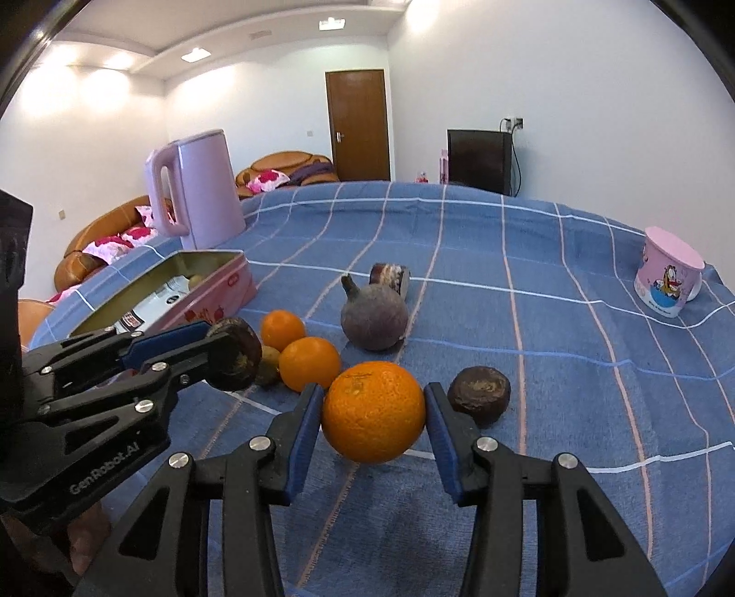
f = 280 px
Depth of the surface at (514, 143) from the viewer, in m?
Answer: Estimated at 1.291 metres.
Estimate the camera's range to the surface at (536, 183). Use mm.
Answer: I'd estimate 1231 millimetres.
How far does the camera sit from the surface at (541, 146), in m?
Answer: Somewhere near 1.082 metres.
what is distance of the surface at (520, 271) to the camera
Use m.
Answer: Around 0.288 metres.
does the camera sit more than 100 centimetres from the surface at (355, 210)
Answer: No
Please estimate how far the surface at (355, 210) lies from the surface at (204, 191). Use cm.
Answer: 26.7 centimetres or so.
